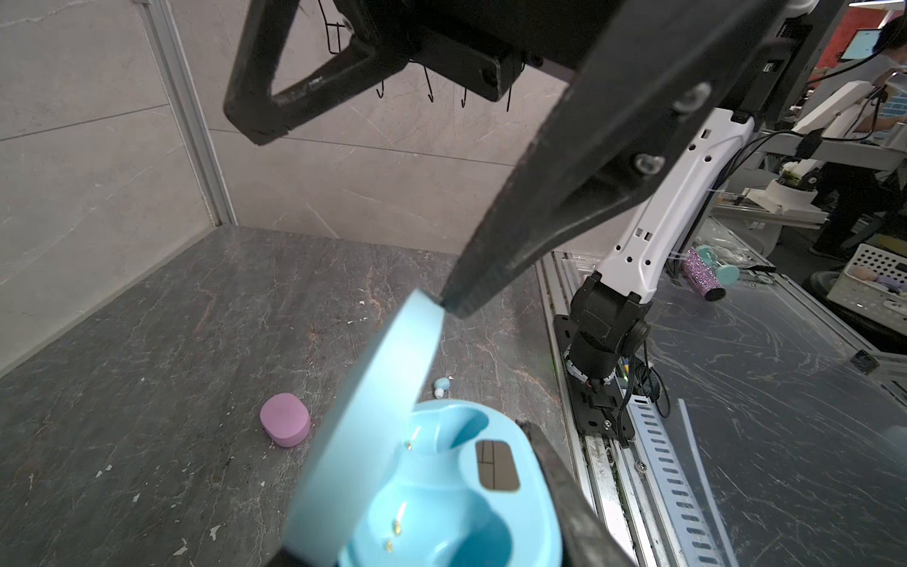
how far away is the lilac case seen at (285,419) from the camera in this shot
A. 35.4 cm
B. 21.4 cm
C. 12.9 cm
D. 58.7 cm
A.

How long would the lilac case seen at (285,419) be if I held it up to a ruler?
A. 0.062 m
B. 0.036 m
A.

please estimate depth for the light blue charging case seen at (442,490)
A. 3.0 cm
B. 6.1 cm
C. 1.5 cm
B.

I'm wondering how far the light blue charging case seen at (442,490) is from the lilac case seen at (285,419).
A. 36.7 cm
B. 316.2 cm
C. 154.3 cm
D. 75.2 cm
A.

